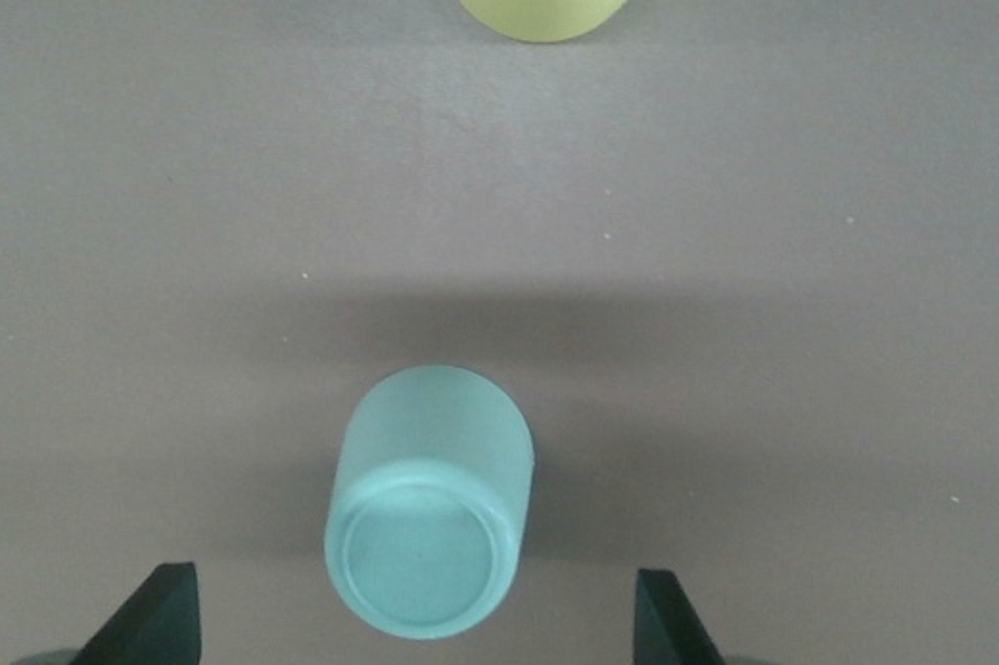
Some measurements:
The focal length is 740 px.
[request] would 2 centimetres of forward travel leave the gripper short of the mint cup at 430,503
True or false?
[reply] True
